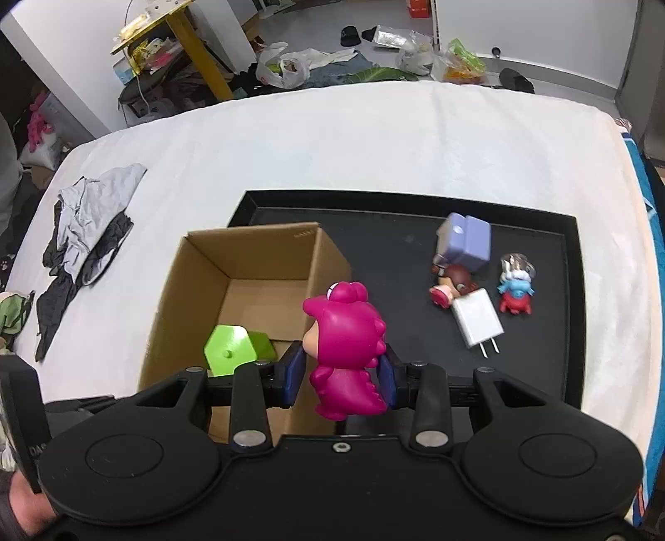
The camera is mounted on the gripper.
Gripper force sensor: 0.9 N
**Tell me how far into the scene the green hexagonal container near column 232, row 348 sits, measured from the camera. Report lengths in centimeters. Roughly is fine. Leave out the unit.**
26

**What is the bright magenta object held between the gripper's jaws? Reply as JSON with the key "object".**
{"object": "toy figurine"}

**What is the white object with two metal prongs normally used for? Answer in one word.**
Charging

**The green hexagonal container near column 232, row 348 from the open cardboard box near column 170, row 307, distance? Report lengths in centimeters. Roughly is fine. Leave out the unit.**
7

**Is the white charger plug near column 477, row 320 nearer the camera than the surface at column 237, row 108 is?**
Yes.

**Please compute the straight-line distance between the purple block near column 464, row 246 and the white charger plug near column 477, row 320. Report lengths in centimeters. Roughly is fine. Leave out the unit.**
7

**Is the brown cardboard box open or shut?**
The cardboard box is open.

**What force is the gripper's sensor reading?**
The gripper's force sensor reads 0.9 N.

